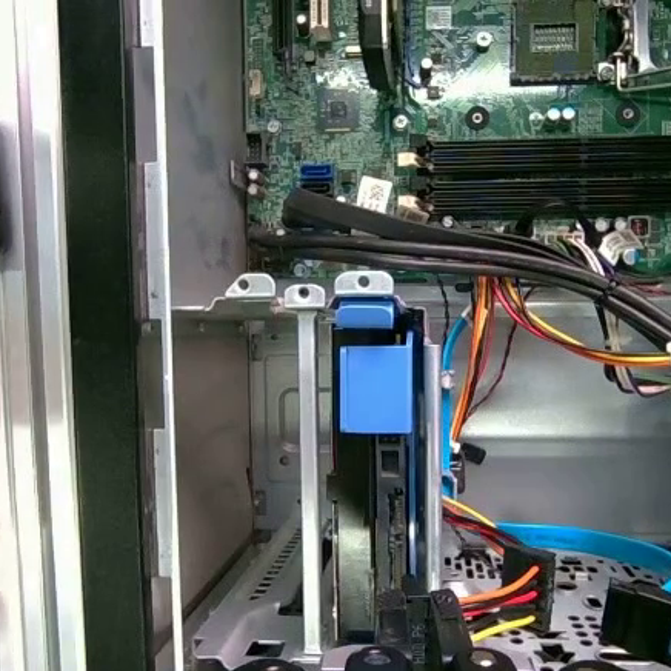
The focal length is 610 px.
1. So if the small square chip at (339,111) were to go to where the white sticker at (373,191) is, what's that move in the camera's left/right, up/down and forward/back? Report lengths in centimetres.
1.9 cm right, 6.2 cm down, 6.5 cm back.
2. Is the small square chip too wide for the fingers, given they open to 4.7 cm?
No.
